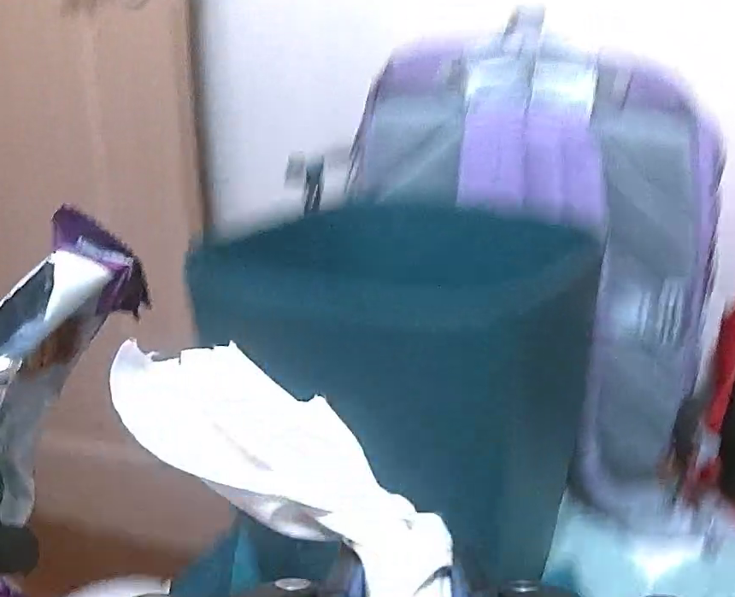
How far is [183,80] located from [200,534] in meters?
0.727

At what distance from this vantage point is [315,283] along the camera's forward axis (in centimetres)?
48.7

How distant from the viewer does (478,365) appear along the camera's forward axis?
10.72 inches

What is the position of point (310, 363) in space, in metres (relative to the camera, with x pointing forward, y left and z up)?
(0.298, 0.027, -0.030)

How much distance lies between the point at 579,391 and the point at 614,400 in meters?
0.157

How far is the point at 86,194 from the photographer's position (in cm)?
82.9

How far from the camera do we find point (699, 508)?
500 mm

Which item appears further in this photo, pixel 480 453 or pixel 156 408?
pixel 480 453

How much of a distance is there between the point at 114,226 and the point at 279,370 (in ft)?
2.033

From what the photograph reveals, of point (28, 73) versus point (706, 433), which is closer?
point (706, 433)

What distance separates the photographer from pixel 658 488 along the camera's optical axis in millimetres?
530

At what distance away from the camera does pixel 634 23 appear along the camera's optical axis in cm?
54.9

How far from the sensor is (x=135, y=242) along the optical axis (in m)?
0.833

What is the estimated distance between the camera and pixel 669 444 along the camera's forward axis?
51.1 centimetres

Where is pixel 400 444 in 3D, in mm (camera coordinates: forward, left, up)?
(293, -15, -68)

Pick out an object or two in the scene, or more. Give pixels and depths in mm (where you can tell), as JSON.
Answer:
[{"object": "teal bin", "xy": [420, 373], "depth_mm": 272}, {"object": "purple backpack", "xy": [539, 167], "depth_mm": 458}, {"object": "twisted white tissue", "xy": [285, 444]}]

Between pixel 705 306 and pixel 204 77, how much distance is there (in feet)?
2.257

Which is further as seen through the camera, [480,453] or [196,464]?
[480,453]
